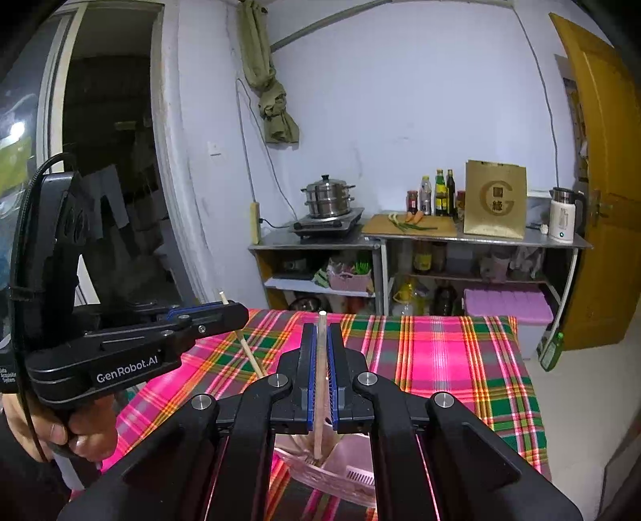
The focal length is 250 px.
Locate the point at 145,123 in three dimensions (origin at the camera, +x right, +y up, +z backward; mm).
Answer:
(-1607, 1348, -1550)

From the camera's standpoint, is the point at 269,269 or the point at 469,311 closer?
the point at 469,311

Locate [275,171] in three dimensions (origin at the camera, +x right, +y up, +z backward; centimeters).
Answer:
(-28.8, 64.0, -151.4)

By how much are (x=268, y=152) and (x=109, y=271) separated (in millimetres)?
2459

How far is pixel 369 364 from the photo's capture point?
0.441 m

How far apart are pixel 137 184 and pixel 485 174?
321.3 centimetres

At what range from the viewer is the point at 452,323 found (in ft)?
1.629

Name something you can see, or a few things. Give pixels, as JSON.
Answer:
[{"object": "pinkish basket", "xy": [353, 477]}]

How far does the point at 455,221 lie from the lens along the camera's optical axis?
1097mm

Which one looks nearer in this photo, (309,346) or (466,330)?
(309,346)

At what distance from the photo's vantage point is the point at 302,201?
1.668 m

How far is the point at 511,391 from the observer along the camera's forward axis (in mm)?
285

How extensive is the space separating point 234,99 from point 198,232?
0.802m

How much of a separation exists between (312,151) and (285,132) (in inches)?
8.75

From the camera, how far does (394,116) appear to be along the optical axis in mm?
1193

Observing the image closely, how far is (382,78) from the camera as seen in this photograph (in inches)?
43.53

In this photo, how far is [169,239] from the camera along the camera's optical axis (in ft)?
5.483

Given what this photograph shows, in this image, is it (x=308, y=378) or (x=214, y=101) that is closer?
(x=308, y=378)
